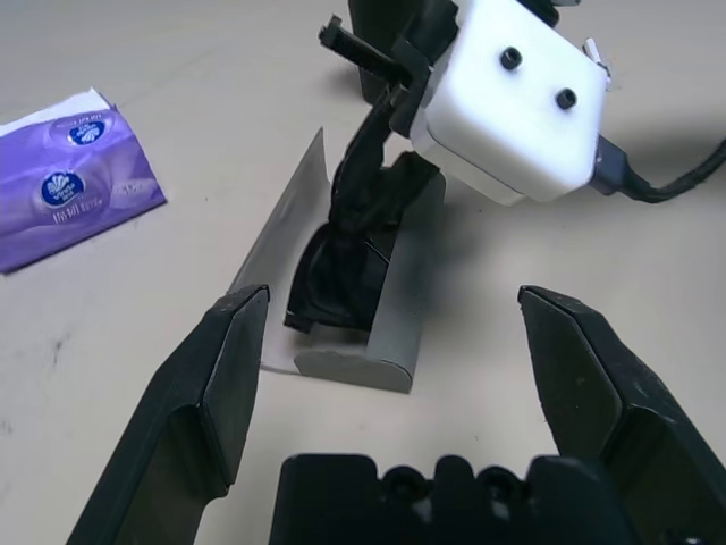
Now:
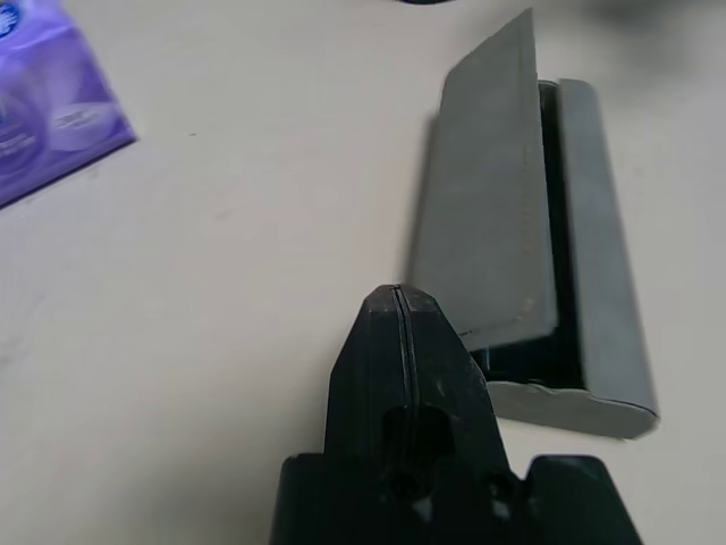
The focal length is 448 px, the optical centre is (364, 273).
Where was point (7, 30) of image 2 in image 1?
[93, 138]
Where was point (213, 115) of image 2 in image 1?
[220, 186]
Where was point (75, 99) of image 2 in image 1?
[129, 177]
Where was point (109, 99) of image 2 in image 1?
[150, 176]
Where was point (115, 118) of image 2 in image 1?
[153, 188]
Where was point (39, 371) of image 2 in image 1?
[86, 342]
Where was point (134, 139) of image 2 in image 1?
[165, 201]
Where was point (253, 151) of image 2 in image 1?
[240, 211]
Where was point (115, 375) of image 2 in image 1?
[129, 345]
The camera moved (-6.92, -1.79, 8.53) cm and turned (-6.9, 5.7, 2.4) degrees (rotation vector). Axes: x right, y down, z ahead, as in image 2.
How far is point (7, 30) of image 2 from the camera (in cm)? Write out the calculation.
Same point in image 1: (93, 138)
Lens distortion: small
Without the rotation = (93, 138) rotated by (6.9, -5.7, -2.4) degrees = (6, 78)
Shift in y = 78 - 30 = 48 px
Pixels from centre = 78 - 273 = -195 px
Depth = (focal length · move down - pixels from centre · move ahead) / shift = (448 · (-1.79) - (-195) · 8.53) / 48 = (-801.92 - (-1663.35)) / 48 = 861.43 / 48 = 17.9 cm
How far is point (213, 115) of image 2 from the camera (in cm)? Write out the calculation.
Same point in image 1: (220, 186)
Lens distortion: small
Without the rotation = (220, 186) rotated by (6.9, -5.7, -2.4) degrees = (158, 131)
Shift in x = 158 - 213 = -55 px
Pixels from centre = 158 - 364 = -206 px
Depth = (focal length · move right - pixels from centre · move ahead) / shift = (448 · (-6.92) - (-206) · 8.53) / (-55) = (-3100.16 - (-1757.18)) / (-55) = -1342.98 / (-55) = 24.4 cm
